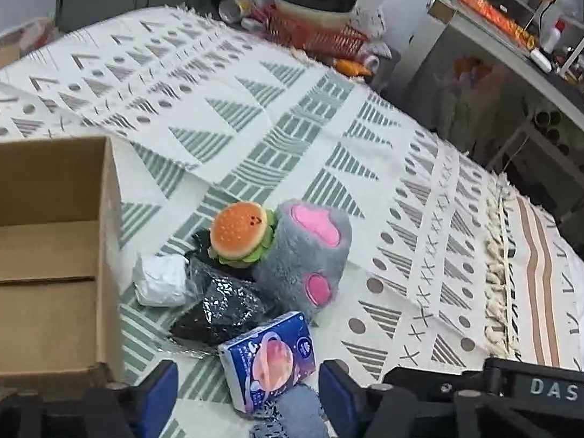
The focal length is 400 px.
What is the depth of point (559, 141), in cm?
74.1
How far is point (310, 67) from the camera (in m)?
0.618
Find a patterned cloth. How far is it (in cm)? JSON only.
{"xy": [213, 114], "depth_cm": 48.3}
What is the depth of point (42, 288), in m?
0.296
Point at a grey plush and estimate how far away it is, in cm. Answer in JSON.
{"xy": [297, 252], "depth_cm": 29.1}
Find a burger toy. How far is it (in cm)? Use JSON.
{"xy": [243, 228], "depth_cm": 31.5}
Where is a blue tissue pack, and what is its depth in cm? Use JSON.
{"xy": [267, 360], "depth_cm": 26.8}
